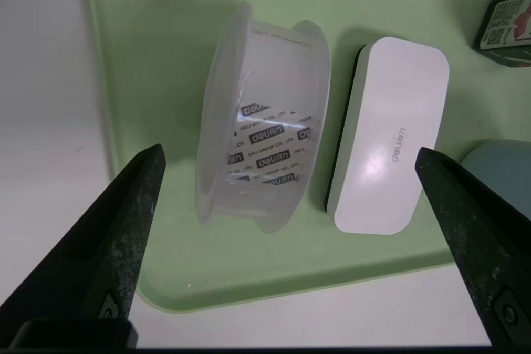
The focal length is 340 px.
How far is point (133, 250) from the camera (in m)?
0.091
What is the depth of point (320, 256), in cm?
26.1
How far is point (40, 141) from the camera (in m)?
0.199
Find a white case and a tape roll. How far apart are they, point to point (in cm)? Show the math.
White case: pixel (390, 133), depth ~ 21.5 cm
Tape roll: pixel (259, 133), depth ~ 12.4 cm
Gap in the image plane ~ 8.3 cm
Depth gap = 21.5 - 12.4 = 9.1 cm
Distance = sqrt(gap in the image plane**2 + depth gap**2) = sqrt(8.3**2 + 9.1**2) = 12.3 cm
